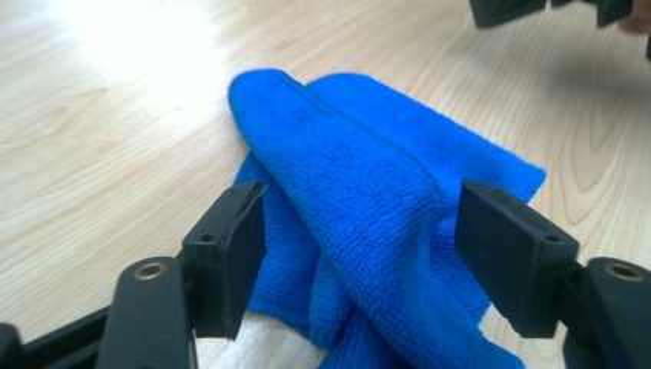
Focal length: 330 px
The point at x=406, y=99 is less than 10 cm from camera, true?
No.
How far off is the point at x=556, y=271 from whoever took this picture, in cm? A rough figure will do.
7 cm.
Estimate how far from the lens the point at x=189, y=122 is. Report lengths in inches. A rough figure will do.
8 in.
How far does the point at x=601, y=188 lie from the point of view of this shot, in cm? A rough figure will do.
20 cm.
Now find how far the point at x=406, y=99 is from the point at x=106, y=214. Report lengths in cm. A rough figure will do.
17 cm.
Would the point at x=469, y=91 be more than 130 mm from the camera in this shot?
Yes.
